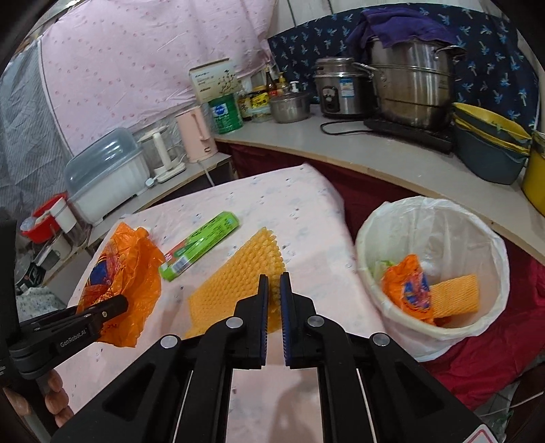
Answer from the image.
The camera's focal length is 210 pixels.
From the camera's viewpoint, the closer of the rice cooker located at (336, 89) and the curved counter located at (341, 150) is the curved counter.
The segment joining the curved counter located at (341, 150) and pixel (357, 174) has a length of 80 mm.
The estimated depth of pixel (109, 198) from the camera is 676 mm.
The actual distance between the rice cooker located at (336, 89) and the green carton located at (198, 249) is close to 717 mm.
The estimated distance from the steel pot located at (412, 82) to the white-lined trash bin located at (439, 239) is 398 mm.
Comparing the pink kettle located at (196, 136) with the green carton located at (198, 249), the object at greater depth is the pink kettle.
